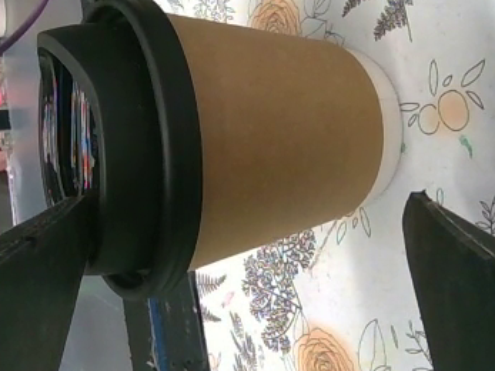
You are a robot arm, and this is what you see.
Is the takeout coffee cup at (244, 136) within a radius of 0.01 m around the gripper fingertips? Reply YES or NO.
NO
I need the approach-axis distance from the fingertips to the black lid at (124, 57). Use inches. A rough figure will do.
Approx. 1 in.
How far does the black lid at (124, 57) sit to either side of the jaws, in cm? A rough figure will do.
Probably 3 cm to the left.
